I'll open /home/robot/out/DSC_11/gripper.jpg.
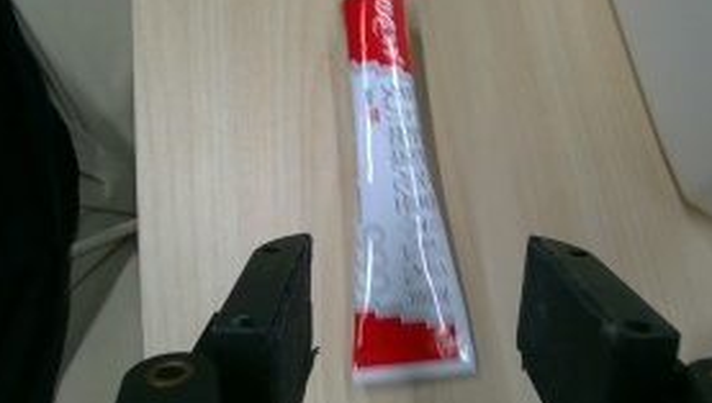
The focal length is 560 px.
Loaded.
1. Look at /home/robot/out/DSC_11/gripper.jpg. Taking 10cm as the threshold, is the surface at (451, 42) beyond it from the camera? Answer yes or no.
yes
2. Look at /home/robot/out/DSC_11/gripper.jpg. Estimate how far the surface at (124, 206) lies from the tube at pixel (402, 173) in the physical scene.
The distance is about 19.6cm.
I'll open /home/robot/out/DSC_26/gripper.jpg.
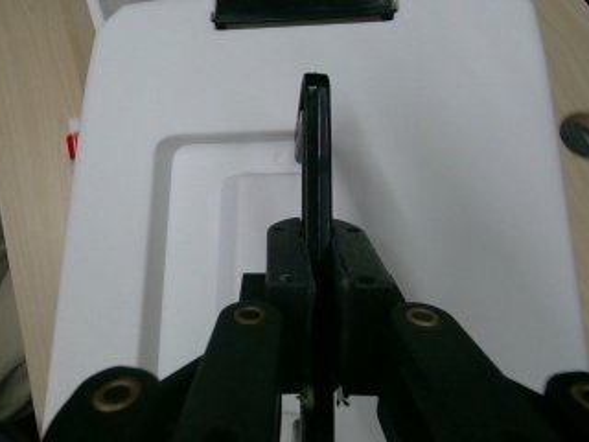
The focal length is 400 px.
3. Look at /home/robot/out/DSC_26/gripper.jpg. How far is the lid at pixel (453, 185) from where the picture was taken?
Depth: 14.1cm.
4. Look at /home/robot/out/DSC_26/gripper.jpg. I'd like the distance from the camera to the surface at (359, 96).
Approximately 15.7cm.
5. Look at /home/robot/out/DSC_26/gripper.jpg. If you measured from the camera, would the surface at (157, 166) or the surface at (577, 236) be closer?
The surface at (157, 166) is the nearer one.
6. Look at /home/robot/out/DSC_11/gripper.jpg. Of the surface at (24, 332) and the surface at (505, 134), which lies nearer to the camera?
Closer: the surface at (505, 134)
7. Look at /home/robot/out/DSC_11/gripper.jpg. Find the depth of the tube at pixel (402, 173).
About 16.1cm.
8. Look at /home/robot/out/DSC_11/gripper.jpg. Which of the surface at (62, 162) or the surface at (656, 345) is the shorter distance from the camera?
The surface at (656, 345).
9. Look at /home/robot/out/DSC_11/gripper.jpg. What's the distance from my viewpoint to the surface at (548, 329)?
It's roughly 8.8cm from the lens.
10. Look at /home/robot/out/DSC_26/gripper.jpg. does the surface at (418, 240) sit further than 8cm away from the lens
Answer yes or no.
yes
